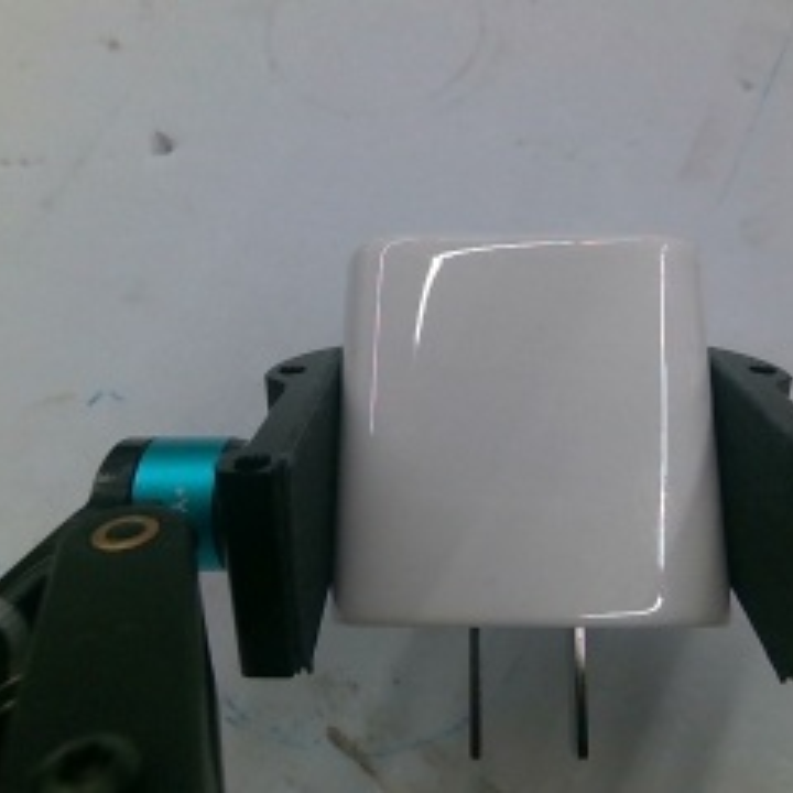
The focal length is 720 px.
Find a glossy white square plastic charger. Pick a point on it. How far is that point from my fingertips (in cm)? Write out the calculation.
Where the fingertips would meet: at (517, 443), depth ~ 11.4 cm
Glossy white square plastic charger: at (530, 470), depth ~ 7.9 cm
Ahead = object depth - fingertip depth = 7.9 - 11.4 = -3.5 cm
Right of the fingertips ~ -0.1 cm
Down from the fingertips ~ 0.1 cm
Distance = sqrt(ahead**2 + right**2 + down**2) = sqrt((-3.5)**2 + (-0.1)**2 + 0.1**2) = 3.5 cm
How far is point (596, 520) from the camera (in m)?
0.078
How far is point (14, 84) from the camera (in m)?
0.164
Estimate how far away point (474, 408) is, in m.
0.082
